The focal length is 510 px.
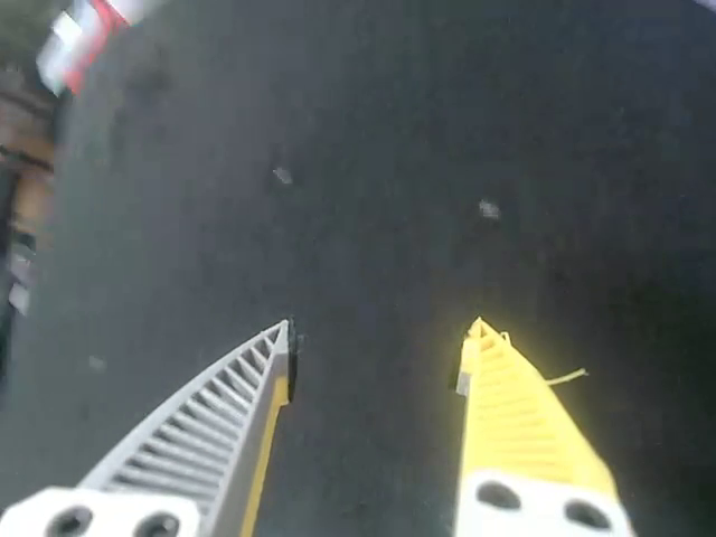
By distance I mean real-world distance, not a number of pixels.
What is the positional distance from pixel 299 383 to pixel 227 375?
0.466 ft

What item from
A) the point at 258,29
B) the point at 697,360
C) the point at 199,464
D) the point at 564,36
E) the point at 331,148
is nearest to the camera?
the point at 199,464

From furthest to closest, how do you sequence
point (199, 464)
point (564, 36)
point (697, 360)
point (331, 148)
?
point (331, 148) > point (564, 36) > point (697, 360) > point (199, 464)

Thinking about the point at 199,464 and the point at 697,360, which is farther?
the point at 697,360

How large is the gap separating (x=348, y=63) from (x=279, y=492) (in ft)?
0.774

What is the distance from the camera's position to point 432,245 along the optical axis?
8.73 inches

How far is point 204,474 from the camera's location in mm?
81

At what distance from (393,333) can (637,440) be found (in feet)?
0.317

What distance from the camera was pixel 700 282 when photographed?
15.5cm

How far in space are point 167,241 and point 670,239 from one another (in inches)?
12.22

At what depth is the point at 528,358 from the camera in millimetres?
180

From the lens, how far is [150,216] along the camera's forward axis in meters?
0.397

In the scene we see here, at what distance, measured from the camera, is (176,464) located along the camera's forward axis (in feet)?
0.271

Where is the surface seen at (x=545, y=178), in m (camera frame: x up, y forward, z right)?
(0.033, 0.199, 0.078)

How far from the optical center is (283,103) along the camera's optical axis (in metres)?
0.332

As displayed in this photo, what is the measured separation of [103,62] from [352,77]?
41.9 cm

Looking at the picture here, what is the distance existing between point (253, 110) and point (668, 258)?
0.273m

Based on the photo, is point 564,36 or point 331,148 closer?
point 564,36

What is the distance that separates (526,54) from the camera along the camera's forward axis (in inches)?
8.85

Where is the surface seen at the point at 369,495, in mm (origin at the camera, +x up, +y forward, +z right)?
(-90, 198, 9)

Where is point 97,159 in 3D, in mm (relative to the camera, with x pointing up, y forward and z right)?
(100, 501, -243)

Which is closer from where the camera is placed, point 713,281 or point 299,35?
point 713,281

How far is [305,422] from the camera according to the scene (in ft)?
0.763
